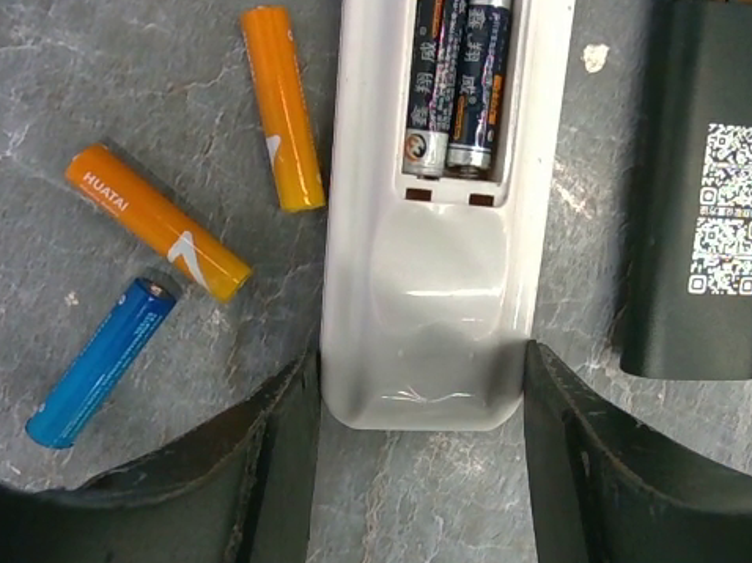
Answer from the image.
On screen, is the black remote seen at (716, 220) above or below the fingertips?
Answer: above
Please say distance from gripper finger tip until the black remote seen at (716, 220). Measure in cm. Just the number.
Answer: 7.8
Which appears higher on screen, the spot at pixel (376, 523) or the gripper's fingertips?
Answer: the gripper's fingertips
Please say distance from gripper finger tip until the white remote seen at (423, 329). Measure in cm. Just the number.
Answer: 1.4
